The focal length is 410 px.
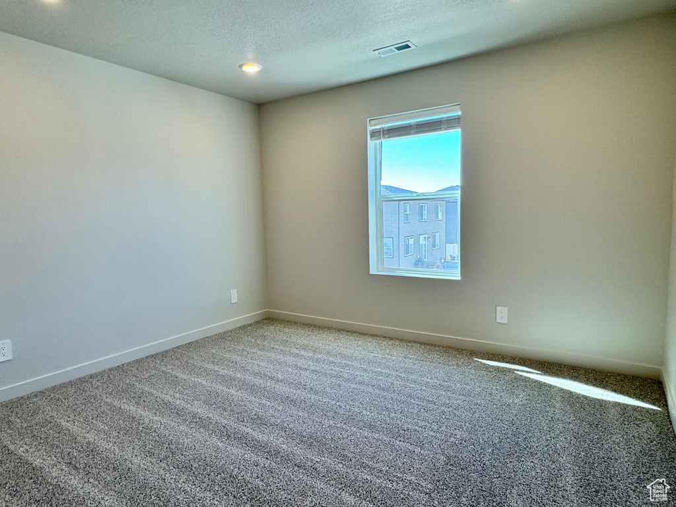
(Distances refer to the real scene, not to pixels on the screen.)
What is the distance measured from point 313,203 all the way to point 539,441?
9.02 ft

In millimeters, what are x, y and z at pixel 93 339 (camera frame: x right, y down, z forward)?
(-1777, 626, 2980)

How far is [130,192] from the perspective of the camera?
3.18 metres

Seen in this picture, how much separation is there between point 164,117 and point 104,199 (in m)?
0.87

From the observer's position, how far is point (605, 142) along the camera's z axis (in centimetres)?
264

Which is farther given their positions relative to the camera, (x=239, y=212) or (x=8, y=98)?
(x=239, y=212)

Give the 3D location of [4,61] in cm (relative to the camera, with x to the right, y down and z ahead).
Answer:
(-203, -117, 250)

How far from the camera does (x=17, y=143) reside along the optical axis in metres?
2.57

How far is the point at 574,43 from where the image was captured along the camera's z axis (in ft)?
8.86

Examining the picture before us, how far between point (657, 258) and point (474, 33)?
1.82 metres

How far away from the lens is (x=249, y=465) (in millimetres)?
1794

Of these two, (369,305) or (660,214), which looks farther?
(369,305)

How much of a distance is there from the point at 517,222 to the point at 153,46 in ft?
9.20

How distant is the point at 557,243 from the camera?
285cm

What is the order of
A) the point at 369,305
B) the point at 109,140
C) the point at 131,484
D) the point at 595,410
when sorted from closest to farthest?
the point at 131,484 < the point at 595,410 < the point at 109,140 < the point at 369,305

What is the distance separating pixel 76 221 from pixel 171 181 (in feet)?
2.75

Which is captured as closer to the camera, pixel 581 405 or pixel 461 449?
pixel 461 449

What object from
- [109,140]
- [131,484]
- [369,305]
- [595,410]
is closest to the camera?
[131,484]

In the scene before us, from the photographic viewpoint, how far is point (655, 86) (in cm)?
248

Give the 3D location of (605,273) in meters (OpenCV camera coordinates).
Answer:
(1.76, 0.13, 2.70)

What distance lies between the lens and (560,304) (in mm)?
2879

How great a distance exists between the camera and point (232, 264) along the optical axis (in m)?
4.05

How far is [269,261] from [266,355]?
4.50 ft
